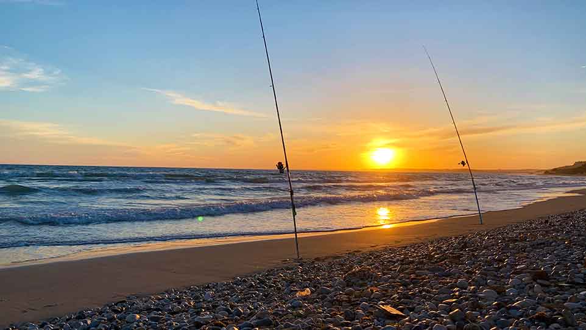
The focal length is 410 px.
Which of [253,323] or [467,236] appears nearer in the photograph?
[253,323]

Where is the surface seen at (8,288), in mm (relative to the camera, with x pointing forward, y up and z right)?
(5926, -1772, -4062)

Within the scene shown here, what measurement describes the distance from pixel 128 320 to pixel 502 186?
39.3 metres

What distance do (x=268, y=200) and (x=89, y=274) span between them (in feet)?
43.4

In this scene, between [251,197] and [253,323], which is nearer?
[253,323]

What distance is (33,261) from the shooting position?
7805 mm

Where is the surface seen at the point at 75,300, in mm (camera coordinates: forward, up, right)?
(5406, -1767, -2832)

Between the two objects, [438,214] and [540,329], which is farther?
[438,214]

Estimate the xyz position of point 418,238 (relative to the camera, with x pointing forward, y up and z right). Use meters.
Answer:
(9.85, -1.76, 2.97)

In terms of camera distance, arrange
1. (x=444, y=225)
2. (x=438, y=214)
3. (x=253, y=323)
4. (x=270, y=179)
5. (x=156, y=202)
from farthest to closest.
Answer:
(x=270, y=179) > (x=156, y=202) > (x=438, y=214) > (x=444, y=225) > (x=253, y=323)

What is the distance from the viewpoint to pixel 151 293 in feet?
18.4

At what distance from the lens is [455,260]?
5879 mm

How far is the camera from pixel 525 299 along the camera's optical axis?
143 inches

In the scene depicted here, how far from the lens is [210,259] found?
7898 millimetres

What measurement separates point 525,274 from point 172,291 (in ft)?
14.1

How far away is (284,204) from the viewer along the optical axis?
19.1 meters

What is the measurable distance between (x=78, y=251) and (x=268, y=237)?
177 inches

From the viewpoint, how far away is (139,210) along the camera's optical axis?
1563 centimetres

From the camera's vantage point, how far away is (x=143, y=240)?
10.3 metres

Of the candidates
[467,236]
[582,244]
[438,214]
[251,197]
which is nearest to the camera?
[582,244]

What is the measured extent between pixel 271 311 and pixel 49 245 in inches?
305

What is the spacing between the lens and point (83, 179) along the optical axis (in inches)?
1357

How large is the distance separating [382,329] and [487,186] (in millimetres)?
38070
